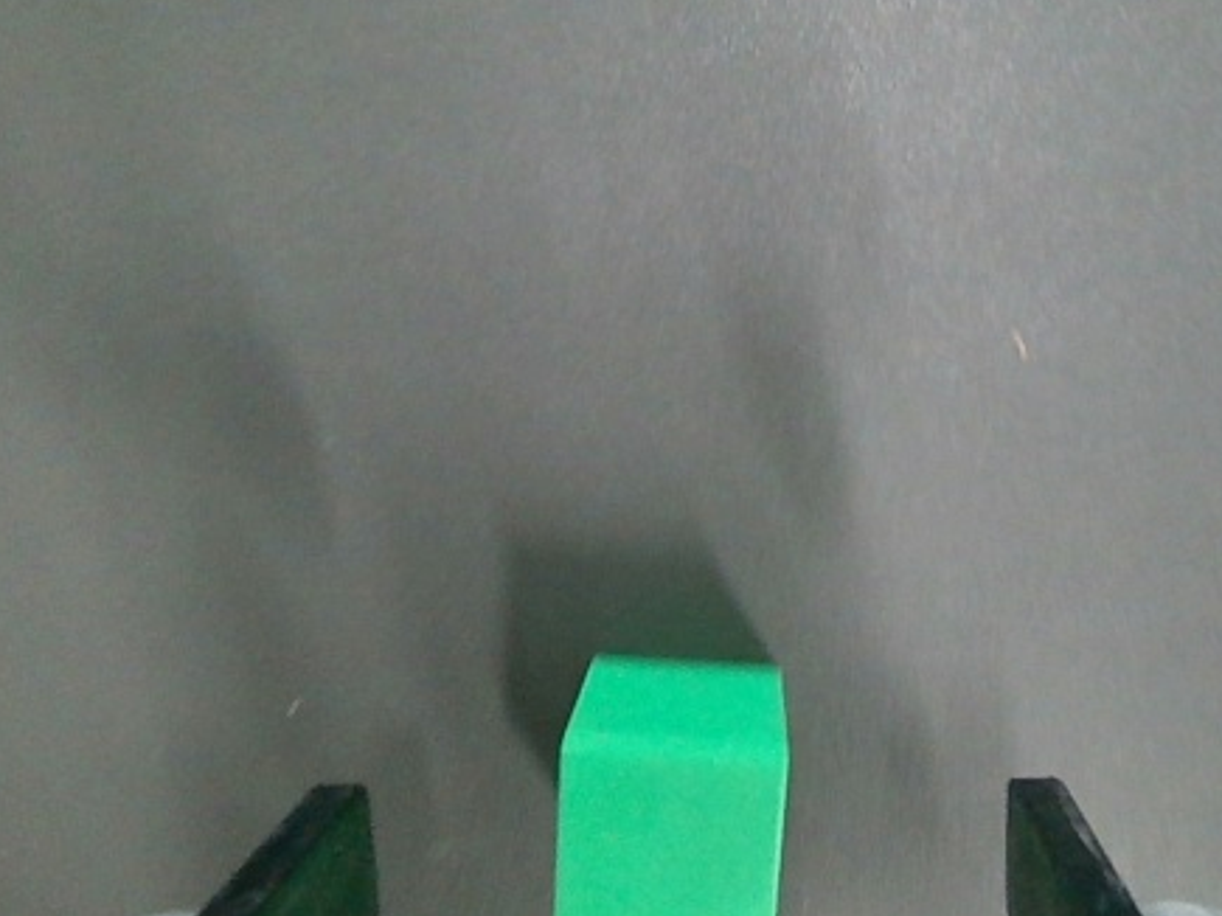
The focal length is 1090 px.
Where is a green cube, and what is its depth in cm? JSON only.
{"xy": [675, 754], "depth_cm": 16.5}
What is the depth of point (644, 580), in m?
0.19
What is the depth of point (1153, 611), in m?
0.20
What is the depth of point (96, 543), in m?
0.19
